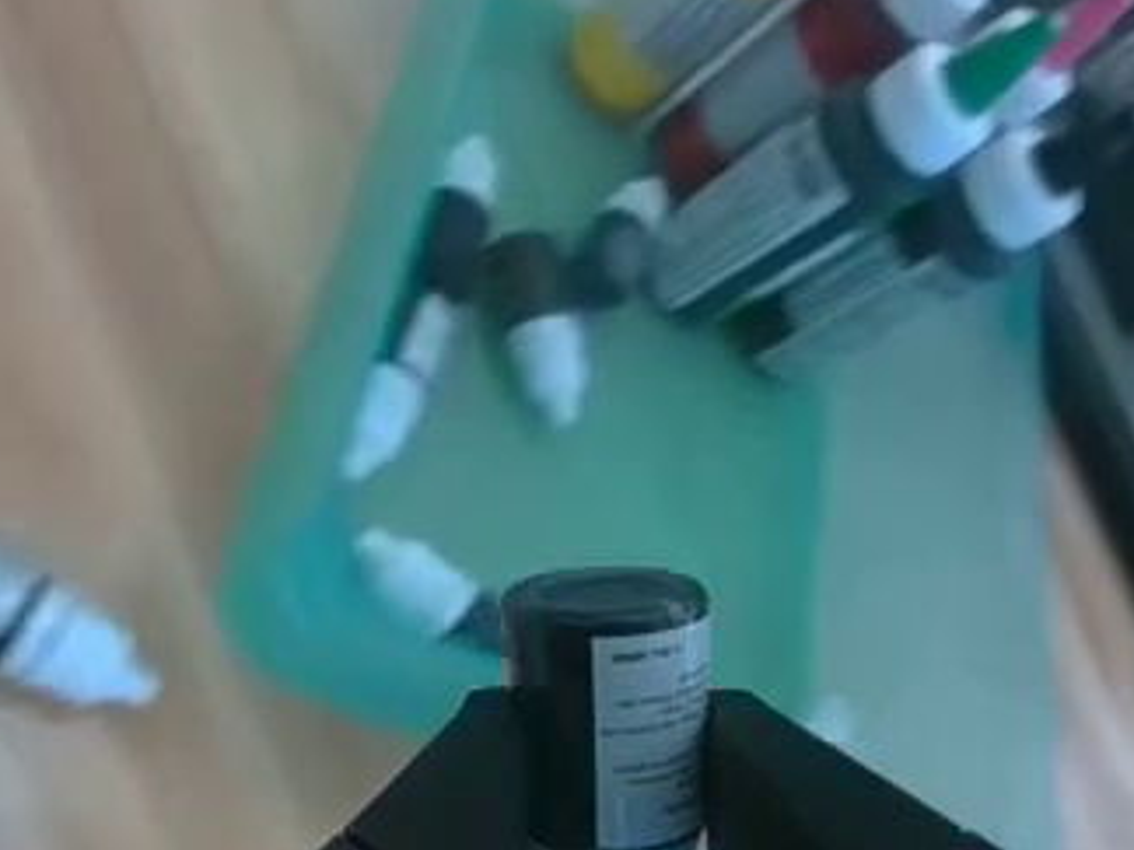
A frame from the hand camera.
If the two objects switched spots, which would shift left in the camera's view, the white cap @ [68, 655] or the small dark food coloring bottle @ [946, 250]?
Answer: the small dark food coloring bottle
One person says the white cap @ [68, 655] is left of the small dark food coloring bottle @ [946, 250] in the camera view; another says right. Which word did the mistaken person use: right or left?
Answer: right
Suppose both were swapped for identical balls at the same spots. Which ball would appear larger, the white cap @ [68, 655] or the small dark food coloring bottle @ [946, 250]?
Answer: the white cap
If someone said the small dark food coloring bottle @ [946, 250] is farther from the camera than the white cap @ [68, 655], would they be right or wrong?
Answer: right
